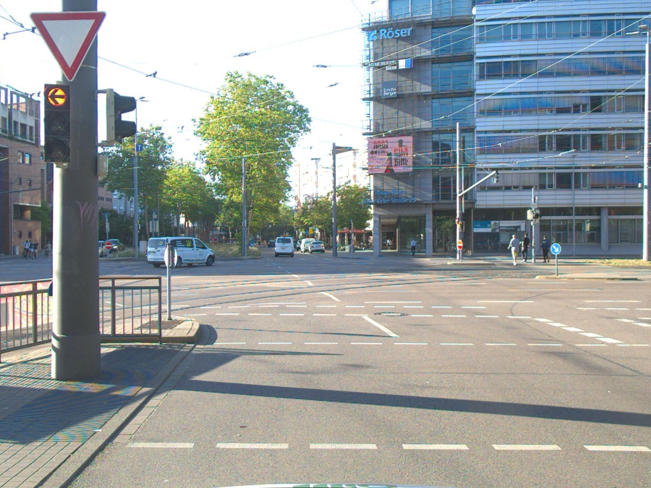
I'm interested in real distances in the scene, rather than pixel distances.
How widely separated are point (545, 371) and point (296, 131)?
59.5 meters

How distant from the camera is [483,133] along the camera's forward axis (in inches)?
2394

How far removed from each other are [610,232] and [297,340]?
57.4 meters

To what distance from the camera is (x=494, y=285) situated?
22567 millimetres

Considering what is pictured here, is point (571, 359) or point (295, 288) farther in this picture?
point (295, 288)

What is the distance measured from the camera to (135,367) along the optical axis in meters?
7.96

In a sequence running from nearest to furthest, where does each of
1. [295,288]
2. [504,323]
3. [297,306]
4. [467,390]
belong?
1. [467,390]
2. [504,323]
3. [297,306]
4. [295,288]

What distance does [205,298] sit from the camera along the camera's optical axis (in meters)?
18.6

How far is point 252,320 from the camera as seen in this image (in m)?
12.9

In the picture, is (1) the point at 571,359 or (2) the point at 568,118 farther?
(2) the point at 568,118

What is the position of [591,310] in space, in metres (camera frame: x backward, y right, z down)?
(-15.28, 6.12, 1.46)

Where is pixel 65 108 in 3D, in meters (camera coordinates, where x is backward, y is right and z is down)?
(-6.99, -2.79, -1.38)

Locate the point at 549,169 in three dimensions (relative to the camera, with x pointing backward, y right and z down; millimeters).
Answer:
(-60007, 20304, -6460)

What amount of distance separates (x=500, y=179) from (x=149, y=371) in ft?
184

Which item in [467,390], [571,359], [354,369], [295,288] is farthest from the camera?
[295,288]

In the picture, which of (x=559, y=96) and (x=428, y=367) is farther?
(x=559, y=96)

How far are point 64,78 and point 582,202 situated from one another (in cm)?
5903

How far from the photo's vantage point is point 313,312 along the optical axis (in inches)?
568

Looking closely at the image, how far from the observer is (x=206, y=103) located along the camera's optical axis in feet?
246

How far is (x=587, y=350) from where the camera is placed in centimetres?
966

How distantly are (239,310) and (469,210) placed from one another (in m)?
51.5

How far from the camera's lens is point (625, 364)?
8679 millimetres

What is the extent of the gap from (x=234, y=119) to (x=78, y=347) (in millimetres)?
62934
